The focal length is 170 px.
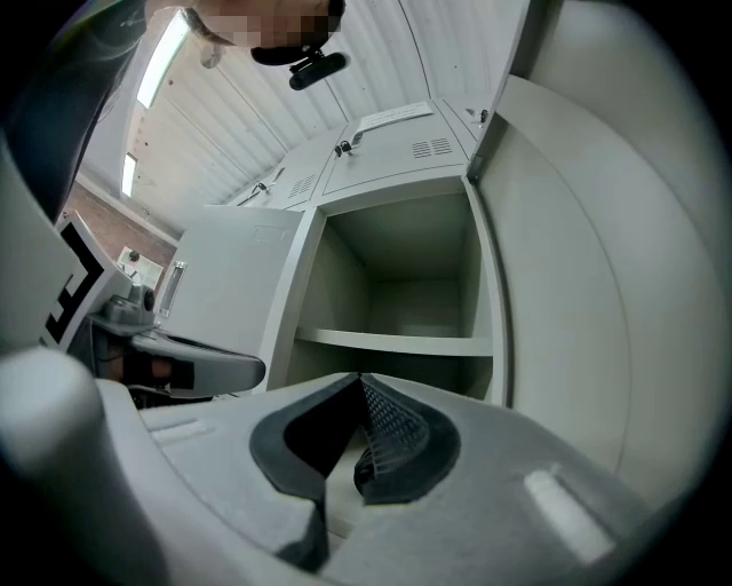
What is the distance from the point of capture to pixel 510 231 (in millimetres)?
128

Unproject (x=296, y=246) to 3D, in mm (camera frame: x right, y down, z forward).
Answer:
(-110, -73, 265)

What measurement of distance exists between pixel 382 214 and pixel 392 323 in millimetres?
356

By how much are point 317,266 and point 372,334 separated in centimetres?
18.6

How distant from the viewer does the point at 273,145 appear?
1.371 m

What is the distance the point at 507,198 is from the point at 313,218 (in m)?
0.278

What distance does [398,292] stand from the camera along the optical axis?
592 mm

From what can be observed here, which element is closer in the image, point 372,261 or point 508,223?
point 508,223

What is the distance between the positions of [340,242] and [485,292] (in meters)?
0.326

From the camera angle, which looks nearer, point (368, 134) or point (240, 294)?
point (240, 294)

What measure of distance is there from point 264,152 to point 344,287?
82.10 inches

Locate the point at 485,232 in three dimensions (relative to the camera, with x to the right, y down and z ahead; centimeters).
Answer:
(12.5, -6.1, 15.3)

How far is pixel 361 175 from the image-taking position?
10.98 inches

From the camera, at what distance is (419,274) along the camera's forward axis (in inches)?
20.97

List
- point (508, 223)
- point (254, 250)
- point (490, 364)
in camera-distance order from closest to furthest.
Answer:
point (508, 223), point (490, 364), point (254, 250)

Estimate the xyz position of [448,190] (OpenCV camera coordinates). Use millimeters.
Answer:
(124, -148, 218)

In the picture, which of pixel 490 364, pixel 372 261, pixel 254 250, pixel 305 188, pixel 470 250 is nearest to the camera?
pixel 490 364

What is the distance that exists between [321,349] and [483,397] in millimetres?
283

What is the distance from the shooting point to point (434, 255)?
429 millimetres

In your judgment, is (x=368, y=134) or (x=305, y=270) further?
(x=368, y=134)

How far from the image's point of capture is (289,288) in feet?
0.772

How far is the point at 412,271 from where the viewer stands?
526 millimetres

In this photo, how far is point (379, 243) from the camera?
414 mm
